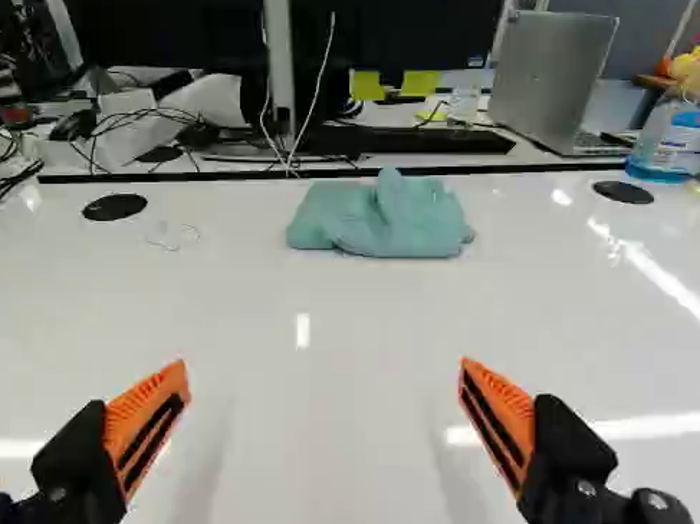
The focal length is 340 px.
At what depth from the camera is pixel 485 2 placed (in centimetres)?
68.2

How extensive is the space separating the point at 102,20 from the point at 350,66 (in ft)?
1.467

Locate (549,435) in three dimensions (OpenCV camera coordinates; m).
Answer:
(0.068, 0.059, 0.116)

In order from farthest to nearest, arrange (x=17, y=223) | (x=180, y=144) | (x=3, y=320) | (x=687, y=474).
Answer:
(x=180, y=144), (x=17, y=223), (x=3, y=320), (x=687, y=474)

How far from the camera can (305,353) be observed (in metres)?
0.285

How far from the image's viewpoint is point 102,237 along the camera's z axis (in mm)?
429

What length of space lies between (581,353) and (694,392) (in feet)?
0.268

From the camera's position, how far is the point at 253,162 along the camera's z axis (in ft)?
2.173

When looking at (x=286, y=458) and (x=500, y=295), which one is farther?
(x=500, y=295)

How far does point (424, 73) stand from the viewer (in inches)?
29.68

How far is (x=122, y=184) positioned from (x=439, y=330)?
1.871ft

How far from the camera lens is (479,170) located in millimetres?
698

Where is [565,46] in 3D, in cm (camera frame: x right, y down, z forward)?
(40.5, -40.5, 71.3)

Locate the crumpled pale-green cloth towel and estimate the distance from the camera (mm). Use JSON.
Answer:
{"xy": [383, 220], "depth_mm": 467}

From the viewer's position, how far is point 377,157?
713mm

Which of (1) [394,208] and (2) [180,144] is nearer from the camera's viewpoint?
(1) [394,208]

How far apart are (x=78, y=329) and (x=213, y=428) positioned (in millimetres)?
176

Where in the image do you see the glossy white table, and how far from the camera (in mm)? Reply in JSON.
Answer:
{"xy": [295, 510], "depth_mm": 182}

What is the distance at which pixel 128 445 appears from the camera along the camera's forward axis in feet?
0.378
